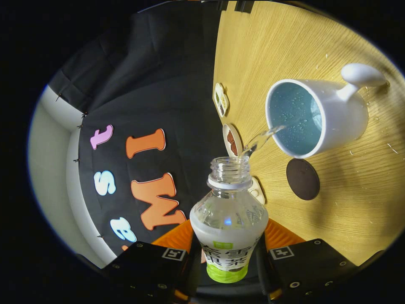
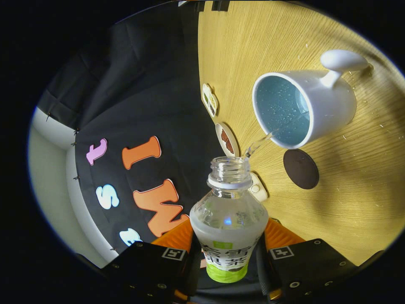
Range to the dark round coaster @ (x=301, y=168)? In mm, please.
roughly 206 mm

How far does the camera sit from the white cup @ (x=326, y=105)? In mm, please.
roughly 60 mm

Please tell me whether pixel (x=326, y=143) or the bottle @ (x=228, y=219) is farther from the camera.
pixel (x=326, y=143)

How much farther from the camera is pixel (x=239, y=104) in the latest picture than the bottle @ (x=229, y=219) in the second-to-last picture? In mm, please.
287 mm

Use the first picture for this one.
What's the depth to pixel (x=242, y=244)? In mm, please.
roughly 76 mm

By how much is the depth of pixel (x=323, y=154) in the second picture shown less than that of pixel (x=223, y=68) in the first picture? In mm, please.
297 mm

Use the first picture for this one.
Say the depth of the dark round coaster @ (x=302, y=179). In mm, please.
roughly 199 mm

